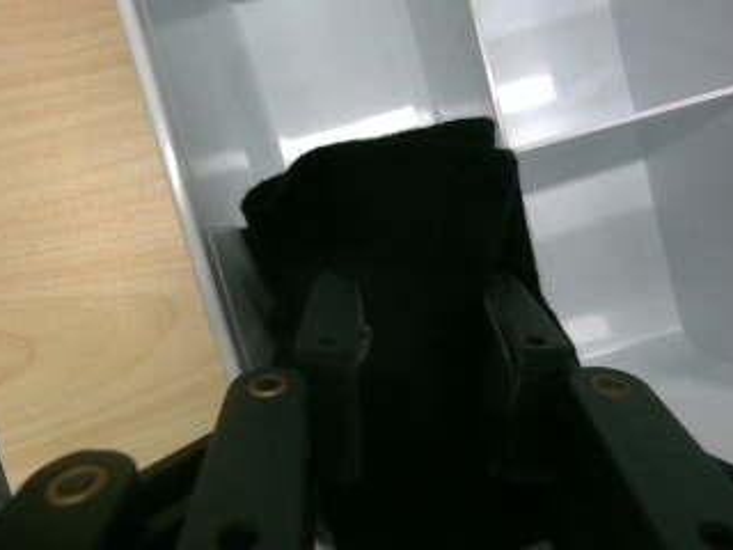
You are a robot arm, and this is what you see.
(1) is the camera less than 65 mm away from the glossy white plastic organizer @ (679, 173)
Options: No | Yes
Solution: No
(2) How far is it from point (681, 248) over to point (108, 88)?
Options: 76 mm | 119 mm | 184 mm
Solution: 184 mm
(3) Point (44, 232) nearer to the lens than point (500, 177)?
Options: No | Yes
Solution: No
(4) Measure how far the glossy white plastic organizer @ (679, 173) and point (60, 338) are from each other.
Options: 197 mm | 25 mm | 99 mm | 49 mm
Solution: 197 mm
(5) Please compare point (108, 88) and point (278, 370) and say which is nearer to the camera.
Options: point (108, 88) | point (278, 370)
Solution: point (278, 370)
(6) Work out how far point (278, 370) is from point (500, 177).
Options: 25 mm | 95 mm | 49 mm | 13 mm
Solution: 49 mm
